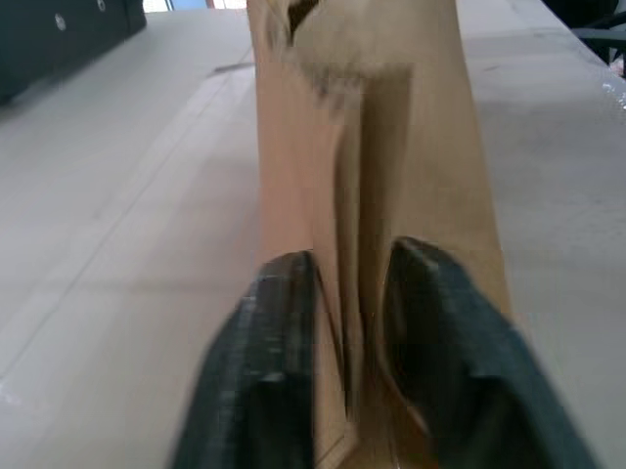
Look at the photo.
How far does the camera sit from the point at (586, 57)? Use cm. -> 37.3
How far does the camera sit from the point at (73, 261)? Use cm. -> 22.6
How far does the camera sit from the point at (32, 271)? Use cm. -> 22.3
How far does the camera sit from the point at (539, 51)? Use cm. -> 39.5
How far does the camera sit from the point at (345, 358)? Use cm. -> 7.9
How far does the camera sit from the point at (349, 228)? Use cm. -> 7.4
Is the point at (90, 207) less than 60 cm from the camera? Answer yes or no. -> Yes
